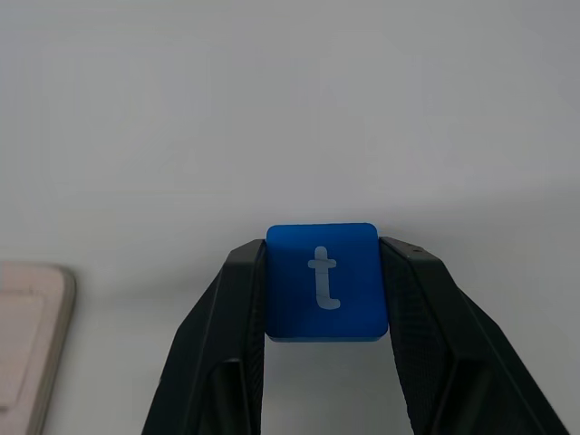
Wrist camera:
is point (270, 337) closer than 4cm to the camera
A: No
B: Yes

A: No

is point (495, 359) closer than 8.1cm to the camera
A: No
B: Yes

B: Yes

is point (247, 301) closer than 5cm to the camera
A: No
B: Yes

A: No

is point (335, 308) closer than 6cm to the camera
A: No
B: Yes

A: No

is point (322, 322) closer than 20cm to the camera
A: Yes
B: No

A: Yes

is point (440, 334) closer than 4.9cm to the camera
A: No
B: Yes

A: No

depth of point (275, 335)
A: 27.4cm
B: 5.0cm
C: 8.8cm
D: 15.6cm

C: 8.8cm

Estimate the true distance between point (335, 308) and point (247, 301).
A: 3.0cm
B: 5.6cm

A: 3.0cm

